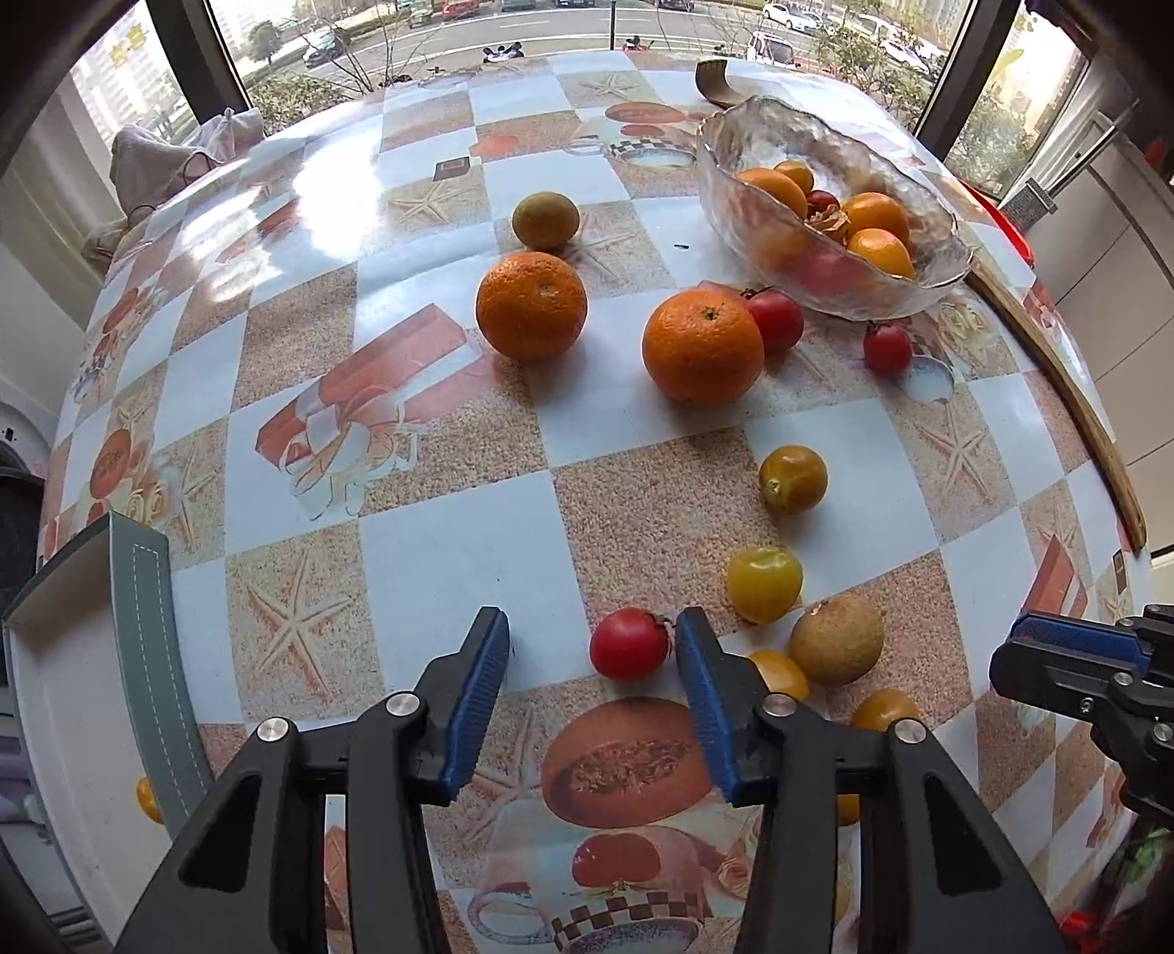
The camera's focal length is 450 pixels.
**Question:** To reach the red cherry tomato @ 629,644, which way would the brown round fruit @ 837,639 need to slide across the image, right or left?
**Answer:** Left

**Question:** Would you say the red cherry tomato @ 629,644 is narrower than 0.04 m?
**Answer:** Yes

